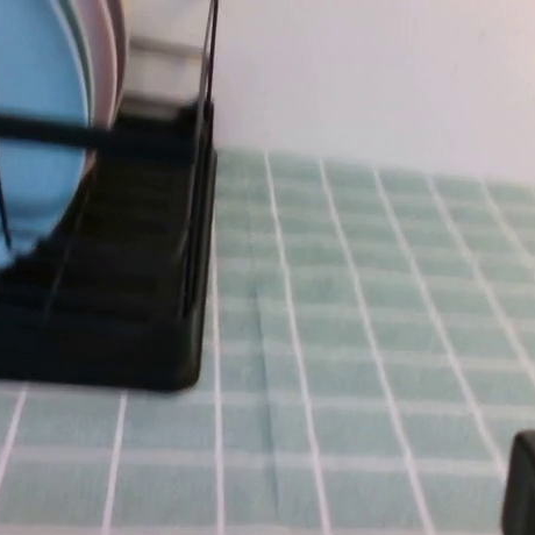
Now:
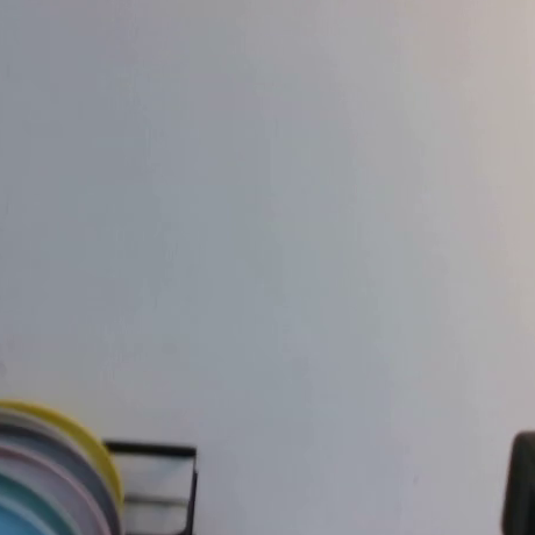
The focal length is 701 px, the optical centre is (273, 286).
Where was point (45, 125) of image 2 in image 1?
out of view
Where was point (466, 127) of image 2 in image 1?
out of view
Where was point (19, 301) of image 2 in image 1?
out of view
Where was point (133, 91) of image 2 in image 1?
out of view
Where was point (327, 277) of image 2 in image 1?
out of view
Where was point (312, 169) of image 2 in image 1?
out of view
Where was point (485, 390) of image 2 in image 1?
out of view
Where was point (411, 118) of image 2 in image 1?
out of view
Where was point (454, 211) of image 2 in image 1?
out of view
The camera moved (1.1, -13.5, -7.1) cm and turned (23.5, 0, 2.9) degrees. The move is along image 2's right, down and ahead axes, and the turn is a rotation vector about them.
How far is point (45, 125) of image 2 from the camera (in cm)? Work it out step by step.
Same point in image 1: out of view, so can't triangulate
Depth ~ 44.6 cm
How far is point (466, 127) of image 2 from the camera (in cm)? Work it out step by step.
Same point in image 1: out of view, so can't triangulate
Depth ~ 45.8 cm
